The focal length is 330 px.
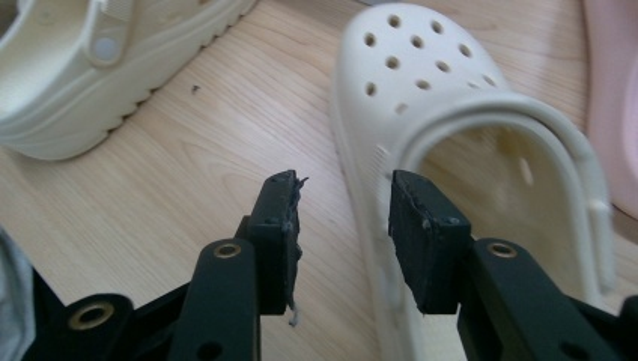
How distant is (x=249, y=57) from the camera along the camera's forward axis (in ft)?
0.91

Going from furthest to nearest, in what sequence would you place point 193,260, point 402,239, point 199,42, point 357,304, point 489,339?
point 199,42 > point 193,260 > point 357,304 > point 402,239 > point 489,339

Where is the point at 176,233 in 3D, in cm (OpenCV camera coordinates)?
(-9.5, 3.6, 21.8)

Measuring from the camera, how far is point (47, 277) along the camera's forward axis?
0.708 feet

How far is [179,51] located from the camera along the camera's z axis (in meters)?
0.27

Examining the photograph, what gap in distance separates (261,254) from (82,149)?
24.2 centimetres

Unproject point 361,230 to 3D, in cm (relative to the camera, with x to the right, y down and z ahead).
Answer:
(2.7, 3.2, 20.4)

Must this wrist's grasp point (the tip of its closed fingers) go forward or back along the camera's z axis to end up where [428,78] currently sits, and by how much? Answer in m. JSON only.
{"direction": "forward", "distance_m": 0.059}

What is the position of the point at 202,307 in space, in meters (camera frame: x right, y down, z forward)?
(-0.020, 0.022, 0.055)

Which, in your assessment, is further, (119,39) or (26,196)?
(26,196)

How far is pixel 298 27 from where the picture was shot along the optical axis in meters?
0.28

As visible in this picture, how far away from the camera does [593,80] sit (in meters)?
0.23

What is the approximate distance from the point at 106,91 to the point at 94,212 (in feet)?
0.29

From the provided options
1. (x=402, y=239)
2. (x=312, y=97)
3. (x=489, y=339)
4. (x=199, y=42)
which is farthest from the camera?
(x=199, y=42)

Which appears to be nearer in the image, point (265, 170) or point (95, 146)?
point (265, 170)

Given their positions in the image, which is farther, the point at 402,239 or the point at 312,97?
the point at 312,97

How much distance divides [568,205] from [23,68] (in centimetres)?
36.5

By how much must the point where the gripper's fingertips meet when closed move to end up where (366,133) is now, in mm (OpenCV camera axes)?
(16, -31, 57)

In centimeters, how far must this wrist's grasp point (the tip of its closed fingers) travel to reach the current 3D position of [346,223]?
9.9

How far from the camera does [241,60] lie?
0.28 metres

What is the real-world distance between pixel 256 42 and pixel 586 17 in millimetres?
261

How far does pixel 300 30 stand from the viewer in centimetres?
28.3

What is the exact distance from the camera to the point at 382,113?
165 millimetres

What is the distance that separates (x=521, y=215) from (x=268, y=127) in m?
0.18

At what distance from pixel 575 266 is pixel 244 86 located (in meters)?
0.24

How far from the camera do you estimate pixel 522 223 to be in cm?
18.7

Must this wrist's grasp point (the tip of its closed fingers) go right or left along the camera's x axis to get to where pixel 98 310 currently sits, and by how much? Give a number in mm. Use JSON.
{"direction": "left", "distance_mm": 48}
